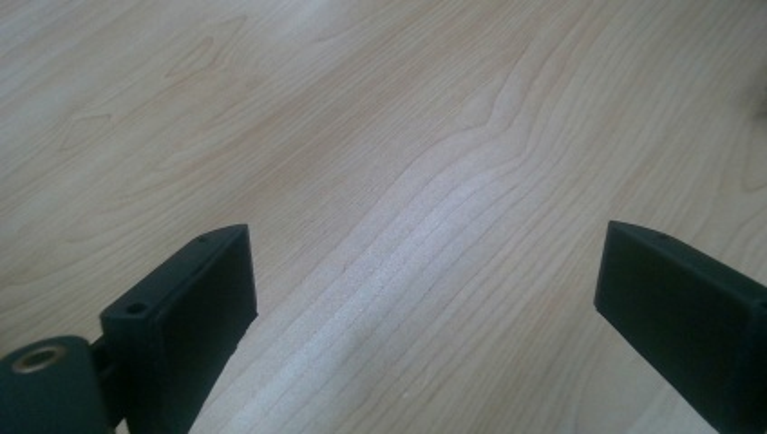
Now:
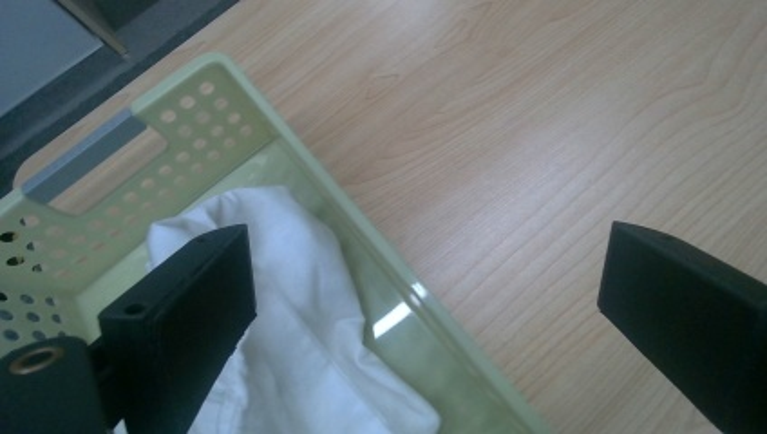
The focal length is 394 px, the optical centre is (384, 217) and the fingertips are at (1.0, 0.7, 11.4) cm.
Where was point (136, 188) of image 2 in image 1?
out of view
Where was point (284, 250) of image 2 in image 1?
out of view
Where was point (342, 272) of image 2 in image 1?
out of view
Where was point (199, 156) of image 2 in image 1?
out of view
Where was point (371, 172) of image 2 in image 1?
[48, 264]
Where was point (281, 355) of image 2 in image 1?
out of view
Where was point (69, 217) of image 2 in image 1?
out of view
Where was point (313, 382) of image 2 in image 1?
out of view
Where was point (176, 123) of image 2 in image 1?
out of view
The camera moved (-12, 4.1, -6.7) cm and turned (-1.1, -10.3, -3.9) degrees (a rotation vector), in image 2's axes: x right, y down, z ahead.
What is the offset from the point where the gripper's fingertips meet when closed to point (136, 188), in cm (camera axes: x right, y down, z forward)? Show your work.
Same point in image 1: out of view, so can't triangulate
Depth by eye ~ 26.8 cm
Right of the camera = (x - centre x) * depth / focal length = (136 - 384) * 26.8 / 394 = -16.9 cm
Down from the camera = (y - centre y) * depth / focal length = (188 - 217) * 26.8 / 394 = -2.0 cm
From the fingertips = (right, down, depth) - fingertips = (-16.9, -2.0, 26.8) - (1.0, 0.7, 11.4) = (-17.9, -2.7, 15.4) cm
Would closing now pinch that exact spot? no
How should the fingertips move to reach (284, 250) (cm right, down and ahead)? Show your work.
Same point in image 1: out of view, so can't triangulate
Depth by eye ~ 22.2 cm
Right of the camera = (x - centre x) * depth / focal length = (284 - 384) * 22.2 / 394 = -5.6 cm
Down from the camera = (y - centre y) * depth / focal length = (250 - 217) * 22.2 / 394 = 1.9 cm
From the fingertips = (right, down, depth) - fingertips = (-5.6, 1.9, 22.2) - (1.0, 0.7, 11.4) = (-6.6, 1.2, 10.8) cm
Would closing now pinch that exact spot? no
